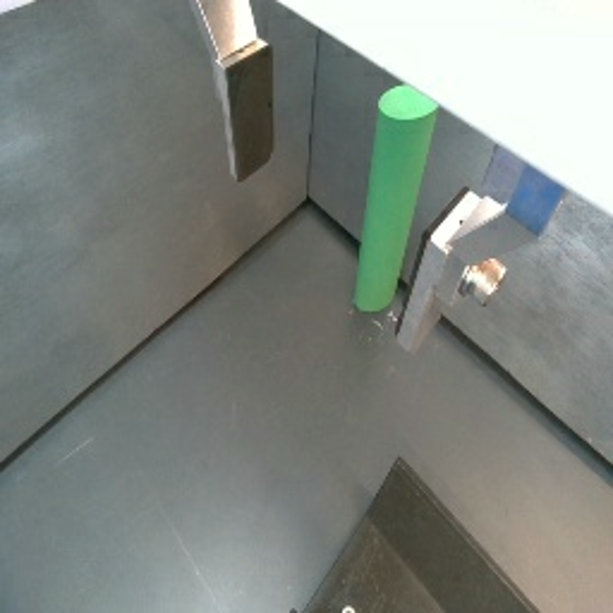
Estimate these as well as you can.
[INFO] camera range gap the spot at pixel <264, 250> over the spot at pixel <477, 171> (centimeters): 6
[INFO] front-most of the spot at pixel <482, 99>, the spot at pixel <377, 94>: spot at pixel <482, 99>
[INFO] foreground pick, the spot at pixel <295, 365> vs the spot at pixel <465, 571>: spot at pixel <465, 571>
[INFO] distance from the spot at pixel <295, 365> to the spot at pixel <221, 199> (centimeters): 14
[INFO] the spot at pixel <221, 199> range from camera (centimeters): 36
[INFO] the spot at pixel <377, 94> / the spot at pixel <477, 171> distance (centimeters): 12
